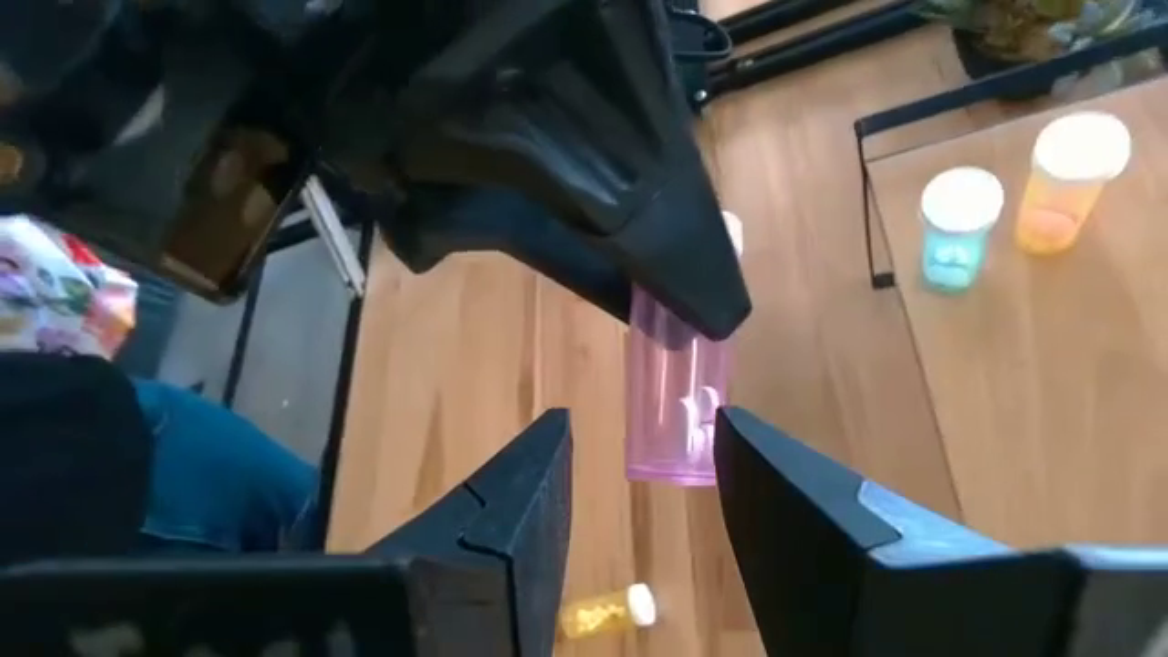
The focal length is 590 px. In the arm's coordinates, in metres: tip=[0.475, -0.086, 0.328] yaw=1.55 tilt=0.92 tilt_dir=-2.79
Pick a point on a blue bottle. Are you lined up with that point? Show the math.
Blue bottle: pixel (960, 229)
Going straight down, the gripper lands at: (833, 571)
Error right in the image ≈ 0.082 m
Error up in the image ≈ 0.100 m
Image right, in the arm's axes = (cos(yaw), sin(yaw)) = (cos(1.55), sin(1.55)) = (0.021, 1.000)
Image up, in the arm's axes = (-sin(yaw), cos(yaw)) = (-1.000, 0.021)
Move = error right * image right + error up * image up = 0.082 * (0.021, 1.000) + 0.100 * (-1.000, 0.021) = (-0.098, 0.084) m
Goal = tip + move = (0.475, -0.086) + (-0.098, 0.084) = (0.377, -0.002) m
Distance to move = sqrt((-0.098)^2 + 0.084^2) = 0.129 m
Lined up (within 0.02 m)? 0.129 >= 0.02, so no
